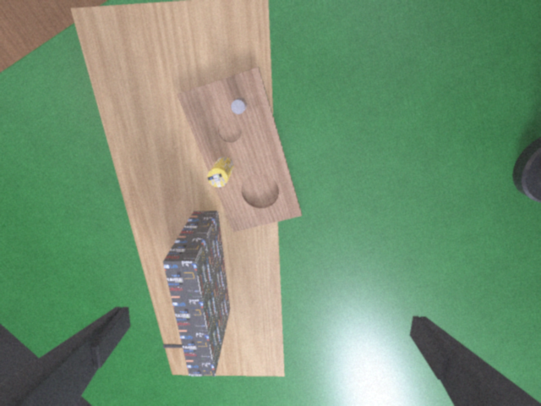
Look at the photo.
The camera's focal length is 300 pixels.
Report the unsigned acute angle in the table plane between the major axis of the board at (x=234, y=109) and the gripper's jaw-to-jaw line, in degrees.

Approx. 72°

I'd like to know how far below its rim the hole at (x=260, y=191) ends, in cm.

Approx. 0.8cm

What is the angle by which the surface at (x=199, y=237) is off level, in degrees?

Approx. 90°

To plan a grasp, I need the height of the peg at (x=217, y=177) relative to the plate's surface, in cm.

Approx. 4.7cm

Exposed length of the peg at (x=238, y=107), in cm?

Approx. 2.2cm

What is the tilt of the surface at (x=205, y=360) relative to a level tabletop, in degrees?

Approx. 0°

